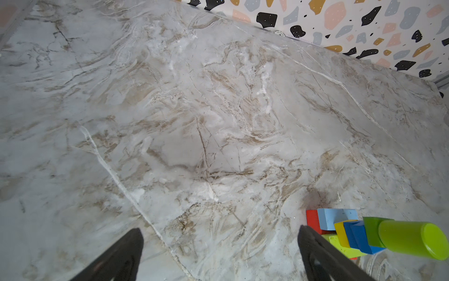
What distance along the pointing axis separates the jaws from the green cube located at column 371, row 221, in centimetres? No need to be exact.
approximately 7 cm
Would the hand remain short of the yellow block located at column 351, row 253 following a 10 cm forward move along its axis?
no
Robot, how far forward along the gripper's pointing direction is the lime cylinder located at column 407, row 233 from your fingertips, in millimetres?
approximately 40 mm
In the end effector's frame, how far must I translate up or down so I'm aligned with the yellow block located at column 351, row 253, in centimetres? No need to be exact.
14 cm down
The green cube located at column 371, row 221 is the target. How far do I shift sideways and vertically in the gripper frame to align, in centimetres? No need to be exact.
18 cm right, 7 cm down
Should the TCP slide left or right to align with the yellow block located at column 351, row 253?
right
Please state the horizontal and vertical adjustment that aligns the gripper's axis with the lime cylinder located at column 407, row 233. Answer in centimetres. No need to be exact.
18 cm right, 5 cm down
